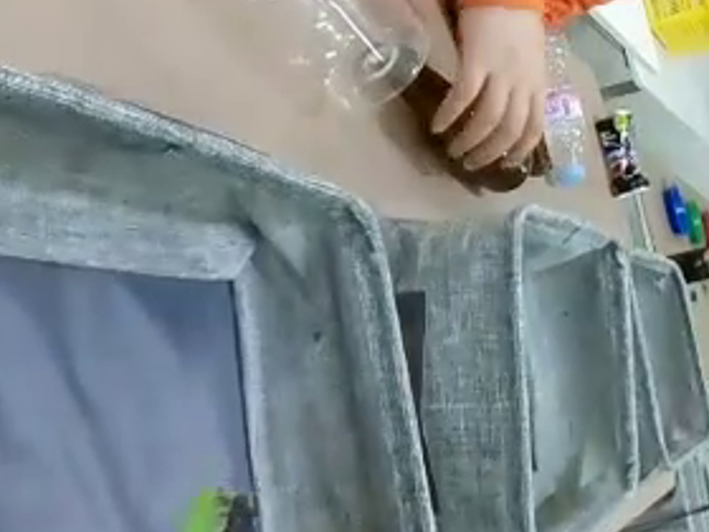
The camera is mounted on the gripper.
From where the picture was taken, the surface at column 127, row 300 is about 40 cm away.
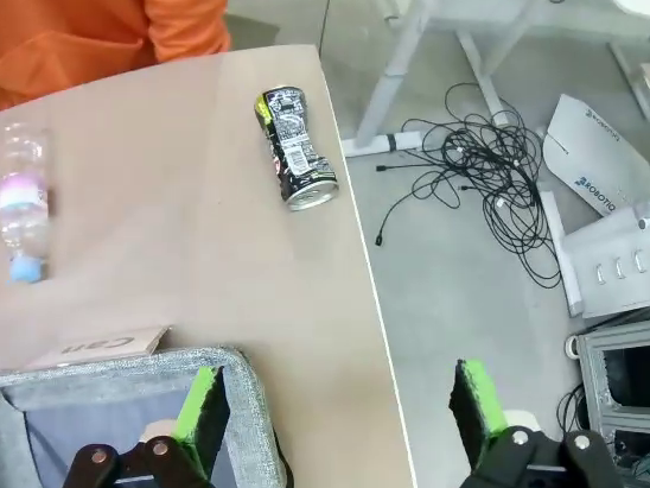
From where the picture was taken, the surface at column 287, row 216 is about 40 cm away.
